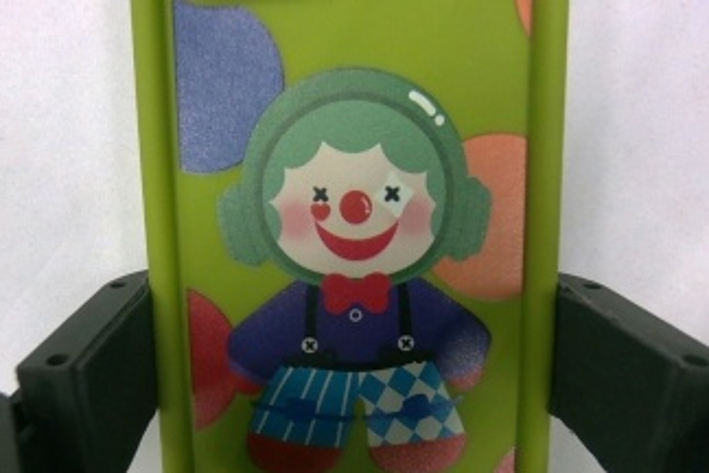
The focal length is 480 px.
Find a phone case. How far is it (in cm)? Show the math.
Position in the image: (351, 119)
Edges: (149, 262), (554, 262)
Size in pixels = 554 - 149 = 405 px
Physical size ≈ 6.6 cm
Depth = focal length × physical size / size in pixels = 480 × 6.6 / 405 = 7.8 cm
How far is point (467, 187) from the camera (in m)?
0.075
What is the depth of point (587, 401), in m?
0.074
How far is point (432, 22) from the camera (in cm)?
7.3
